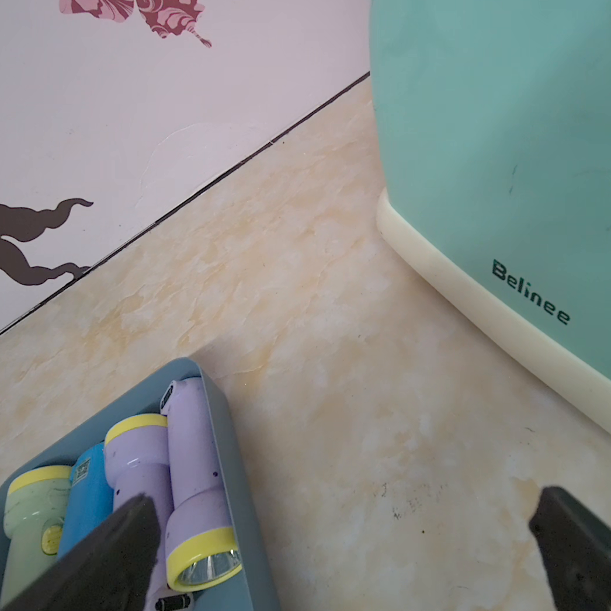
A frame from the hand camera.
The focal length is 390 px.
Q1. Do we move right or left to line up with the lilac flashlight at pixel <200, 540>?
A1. left

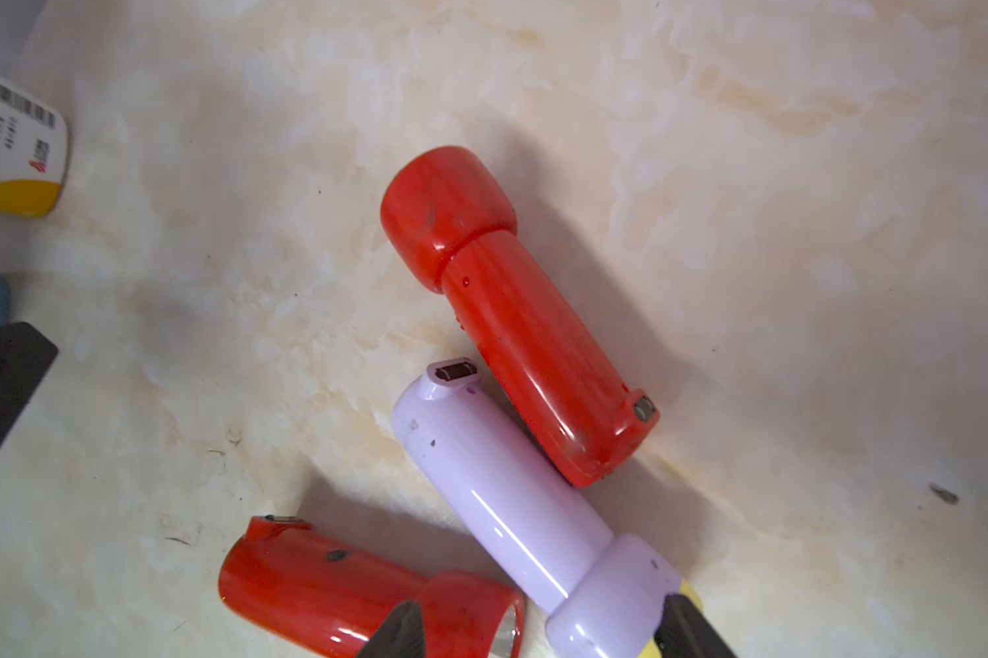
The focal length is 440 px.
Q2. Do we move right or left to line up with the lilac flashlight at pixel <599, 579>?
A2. right

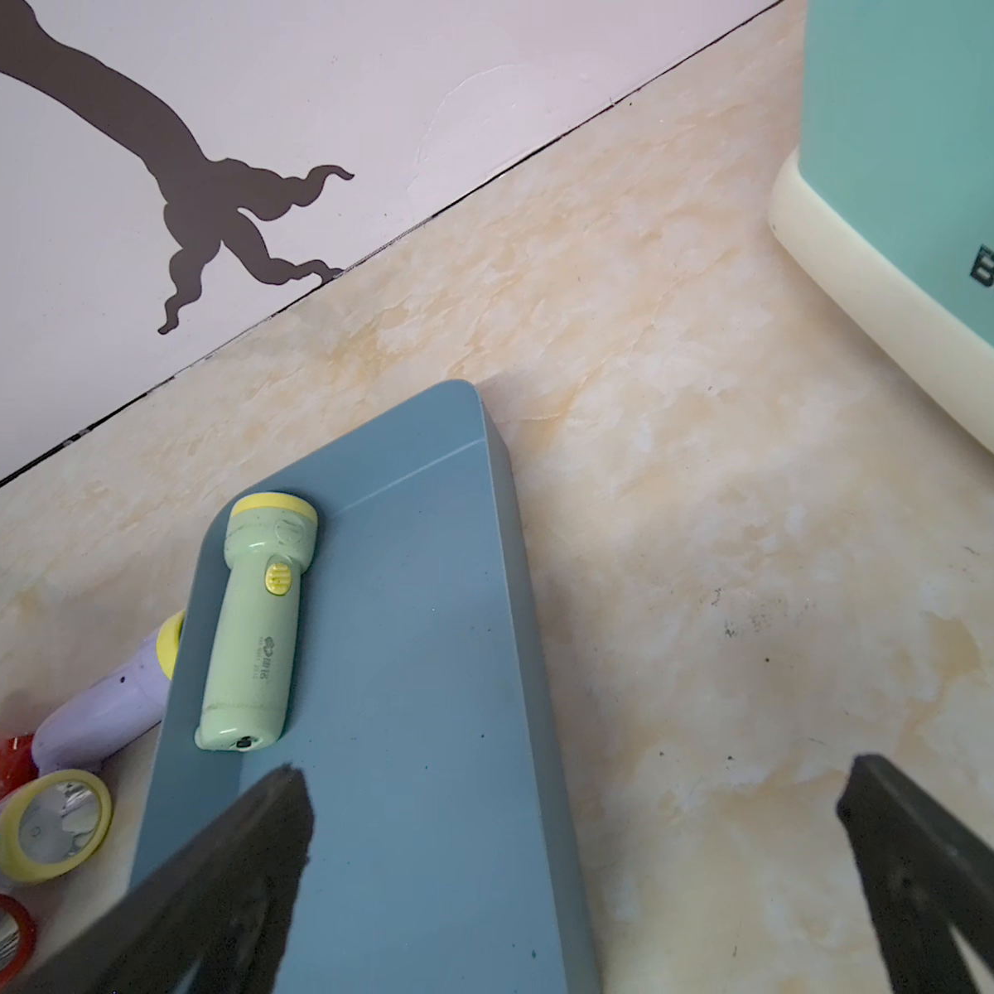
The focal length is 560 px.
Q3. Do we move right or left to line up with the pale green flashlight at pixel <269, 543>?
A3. left

